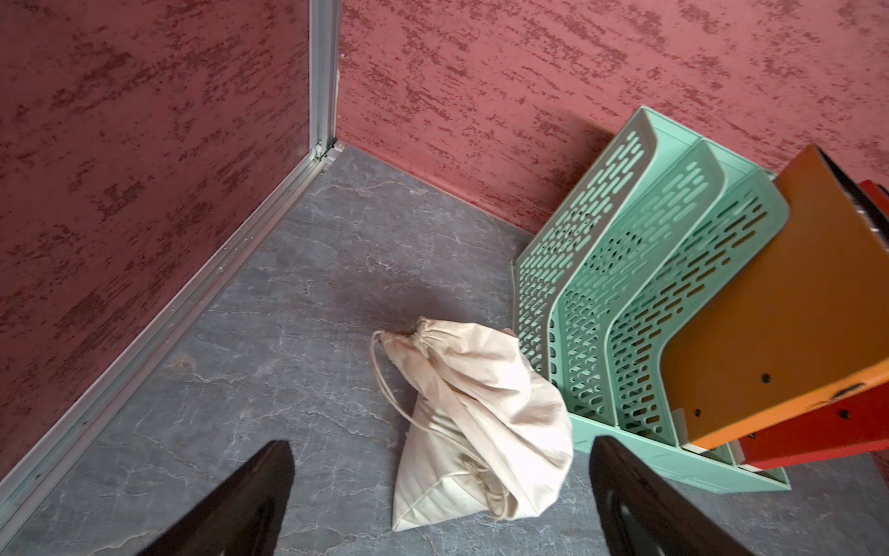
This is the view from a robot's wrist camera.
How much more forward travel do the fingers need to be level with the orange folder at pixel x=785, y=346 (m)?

~0.151 m.

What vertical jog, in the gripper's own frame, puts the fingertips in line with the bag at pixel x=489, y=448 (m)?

0.121 m down.

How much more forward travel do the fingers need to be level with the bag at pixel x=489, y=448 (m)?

~0.089 m.

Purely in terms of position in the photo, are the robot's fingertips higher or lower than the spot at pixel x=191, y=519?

Higher.

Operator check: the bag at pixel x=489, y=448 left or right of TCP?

Right.

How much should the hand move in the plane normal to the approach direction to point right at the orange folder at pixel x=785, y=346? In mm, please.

296 mm to the right, 83 mm down.

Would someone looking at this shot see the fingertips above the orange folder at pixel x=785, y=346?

No.

